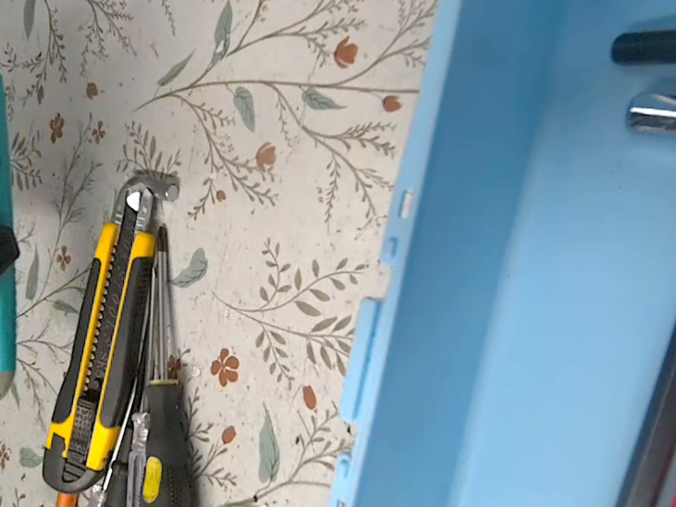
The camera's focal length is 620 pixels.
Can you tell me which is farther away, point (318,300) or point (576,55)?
Point (318,300)
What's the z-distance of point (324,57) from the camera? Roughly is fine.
27 centimeters
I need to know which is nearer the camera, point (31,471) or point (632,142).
Point (632,142)
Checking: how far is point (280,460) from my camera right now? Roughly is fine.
27 centimeters
